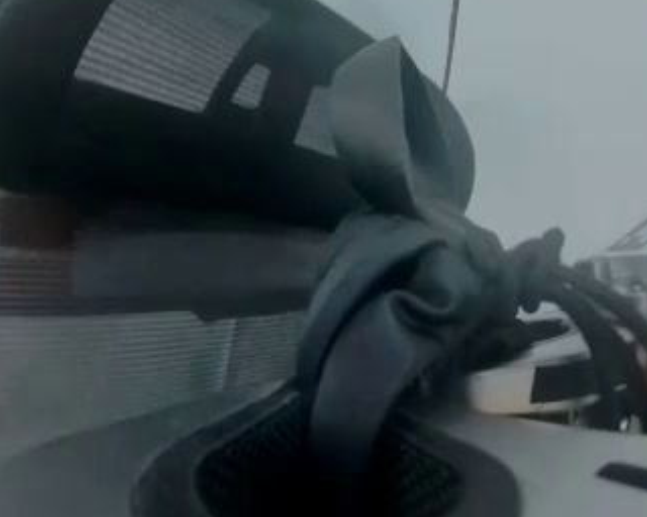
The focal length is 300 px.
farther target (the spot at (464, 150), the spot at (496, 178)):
the spot at (496, 178)
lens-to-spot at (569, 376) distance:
12 cm
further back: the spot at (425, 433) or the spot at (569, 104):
the spot at (569, 104)
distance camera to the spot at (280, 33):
18 cm
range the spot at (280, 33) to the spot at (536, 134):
72 cm
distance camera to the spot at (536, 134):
63 cm
